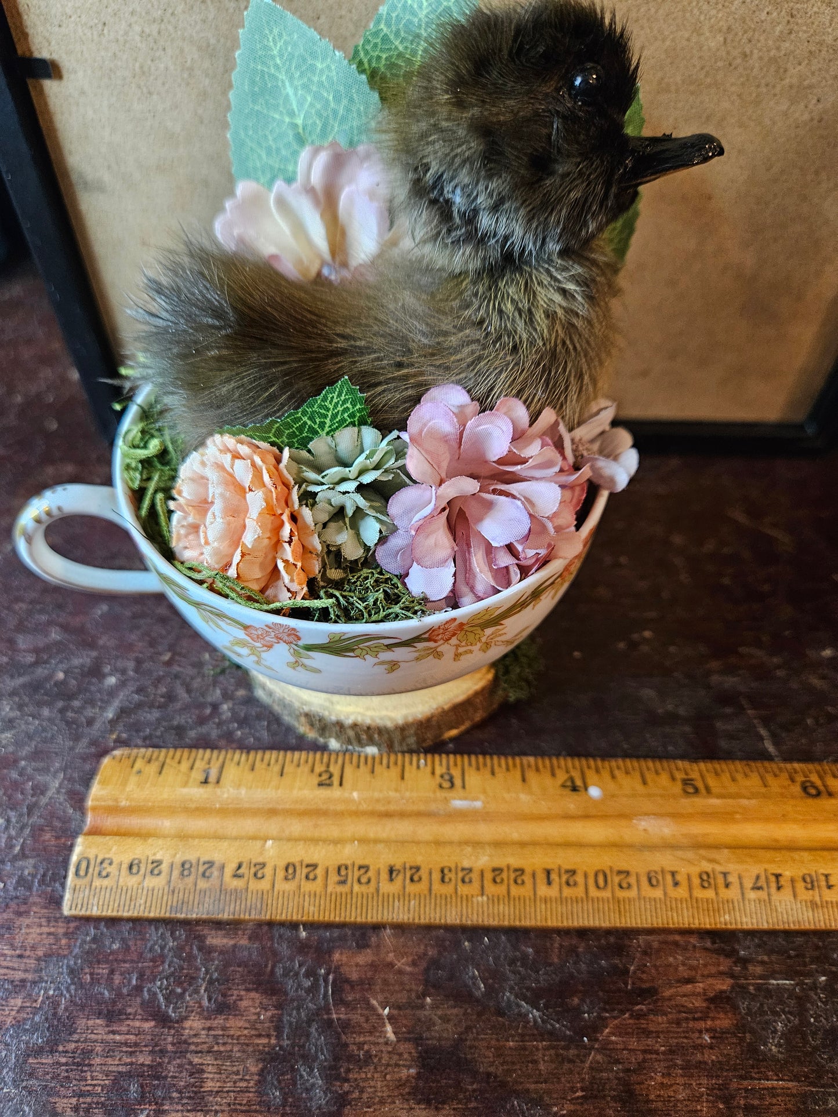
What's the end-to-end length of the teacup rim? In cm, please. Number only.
9.4
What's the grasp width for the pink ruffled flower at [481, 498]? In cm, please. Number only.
4.3
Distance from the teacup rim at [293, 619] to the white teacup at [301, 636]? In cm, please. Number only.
0.4
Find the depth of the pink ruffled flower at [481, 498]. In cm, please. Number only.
19.3
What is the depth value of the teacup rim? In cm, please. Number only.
19.3
